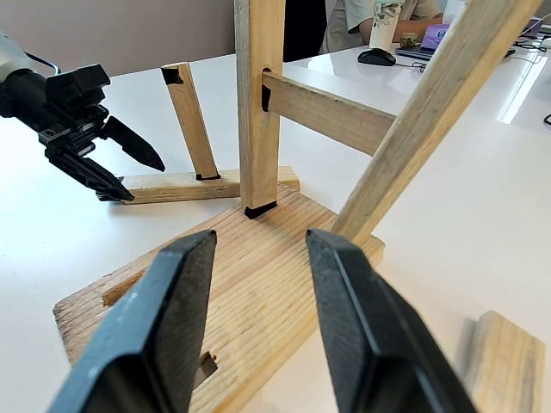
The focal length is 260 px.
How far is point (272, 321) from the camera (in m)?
0.172
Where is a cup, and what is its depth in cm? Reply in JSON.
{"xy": [385, 26], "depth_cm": 79.0}
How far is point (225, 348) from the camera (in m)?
0.160
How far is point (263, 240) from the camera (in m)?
0.228
